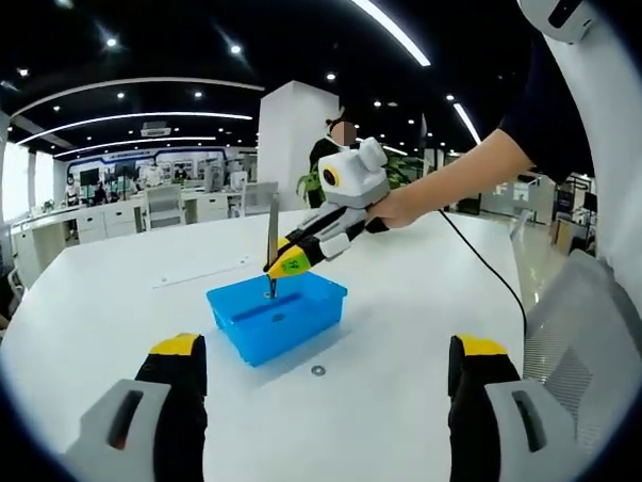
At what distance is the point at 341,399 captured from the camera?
0.598 feet

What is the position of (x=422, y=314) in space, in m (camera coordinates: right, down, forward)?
(0.166, 0.121, 0.329)

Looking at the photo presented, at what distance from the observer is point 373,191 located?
25.5 centimetres

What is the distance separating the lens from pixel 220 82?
2871 mm

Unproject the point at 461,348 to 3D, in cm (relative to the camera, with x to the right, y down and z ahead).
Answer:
(6.6, 5.1, 8.3)

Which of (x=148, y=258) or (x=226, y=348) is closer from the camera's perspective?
(x=226, y=348)

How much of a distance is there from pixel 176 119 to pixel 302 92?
3.541 m

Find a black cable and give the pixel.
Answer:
[498, 276]

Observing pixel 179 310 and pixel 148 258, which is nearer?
pixel 179 310

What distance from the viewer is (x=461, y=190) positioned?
0.251 m

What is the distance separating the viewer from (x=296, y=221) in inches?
40.55

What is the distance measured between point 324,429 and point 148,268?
0.528 m

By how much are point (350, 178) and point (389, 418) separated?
0.255 m

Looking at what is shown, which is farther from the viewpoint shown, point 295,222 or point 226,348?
point 295,222

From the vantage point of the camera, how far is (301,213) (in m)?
1.237

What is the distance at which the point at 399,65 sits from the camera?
2.450 meters

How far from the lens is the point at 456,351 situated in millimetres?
86

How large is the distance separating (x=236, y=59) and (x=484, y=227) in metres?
3.657
